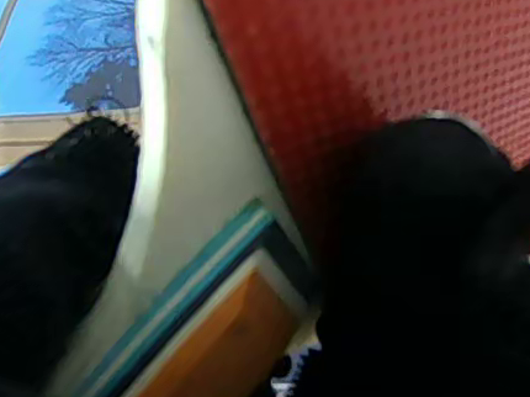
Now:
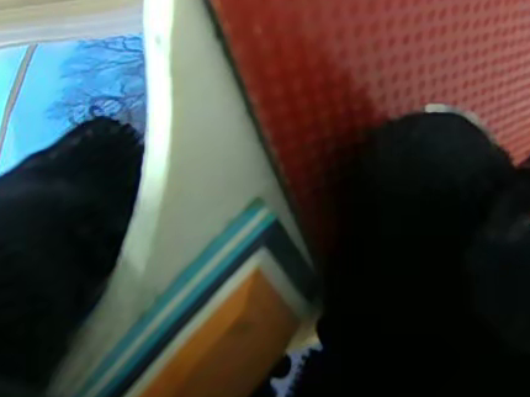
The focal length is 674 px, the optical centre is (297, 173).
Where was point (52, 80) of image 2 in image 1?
[36, 27]
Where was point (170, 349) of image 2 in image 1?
on the gripper
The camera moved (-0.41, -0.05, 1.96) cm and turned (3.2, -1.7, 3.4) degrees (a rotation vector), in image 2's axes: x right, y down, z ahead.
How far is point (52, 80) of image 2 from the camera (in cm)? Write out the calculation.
In image 1: (36, 27)
Lens distortion: small
Without the rotation = (36, 27) rotated by (-3.2, 1.7, -3.4) degrees = (54, 82)
Disparity in x = 54 - 52 = 2 px, too small to triangulate
Depth by eye ≈ 80.8 cm
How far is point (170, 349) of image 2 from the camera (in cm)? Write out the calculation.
In image 1: it moves with the camera, so can't triangulate
Depth by eye ≈ 7.4 cm
